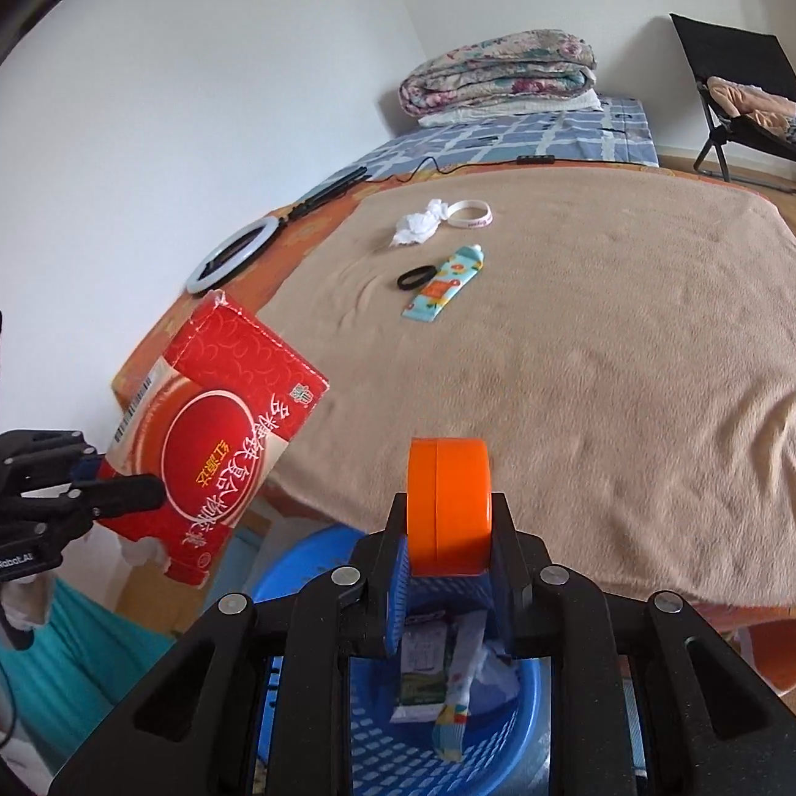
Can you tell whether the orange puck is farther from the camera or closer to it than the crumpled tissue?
closer

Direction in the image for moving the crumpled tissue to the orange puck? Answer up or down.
down

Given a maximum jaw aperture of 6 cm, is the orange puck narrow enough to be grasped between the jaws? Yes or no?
yes

